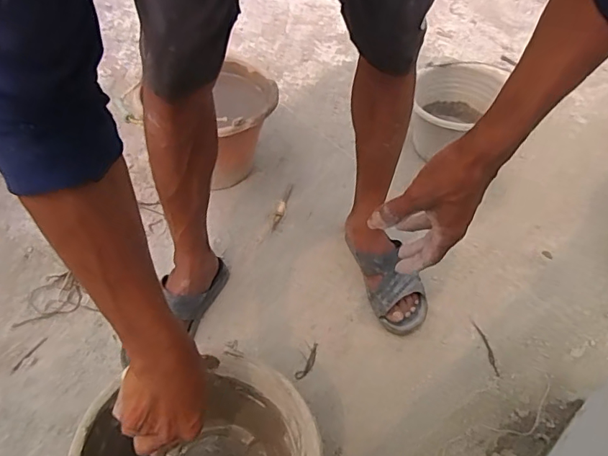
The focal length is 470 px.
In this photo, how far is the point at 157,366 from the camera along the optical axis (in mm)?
425

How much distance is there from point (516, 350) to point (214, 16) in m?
0.776

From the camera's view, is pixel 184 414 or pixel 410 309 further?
pixel 410 309

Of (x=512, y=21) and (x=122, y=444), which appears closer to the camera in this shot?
(x=122, y=444)

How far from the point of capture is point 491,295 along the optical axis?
3.176 feet

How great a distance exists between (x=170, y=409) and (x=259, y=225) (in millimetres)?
595

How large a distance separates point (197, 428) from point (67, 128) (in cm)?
31.4

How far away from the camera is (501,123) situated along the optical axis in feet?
1.290

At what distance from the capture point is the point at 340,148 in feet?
3.917

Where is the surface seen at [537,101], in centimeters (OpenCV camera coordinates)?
(18.4, -9.9, 37.8)

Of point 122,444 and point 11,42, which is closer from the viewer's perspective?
point 11,42

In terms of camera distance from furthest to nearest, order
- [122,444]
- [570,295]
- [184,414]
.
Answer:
[570,295] → [122,444] → [184,414]

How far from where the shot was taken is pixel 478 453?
29.79 inches

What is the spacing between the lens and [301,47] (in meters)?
1.481

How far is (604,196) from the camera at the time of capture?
1.208 meters

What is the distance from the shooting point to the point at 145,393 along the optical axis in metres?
0.440

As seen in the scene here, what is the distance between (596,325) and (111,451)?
0.914m

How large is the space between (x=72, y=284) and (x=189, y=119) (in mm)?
459

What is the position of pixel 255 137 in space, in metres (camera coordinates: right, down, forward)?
(-0.105, -0.191, 1.025)

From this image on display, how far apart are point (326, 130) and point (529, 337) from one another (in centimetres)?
67.9

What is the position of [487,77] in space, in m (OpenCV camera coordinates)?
(0.462, -0.376, 1.209)

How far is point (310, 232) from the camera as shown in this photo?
1.017 m

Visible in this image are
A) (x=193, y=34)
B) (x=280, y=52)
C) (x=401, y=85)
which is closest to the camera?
(x=193, y=34)
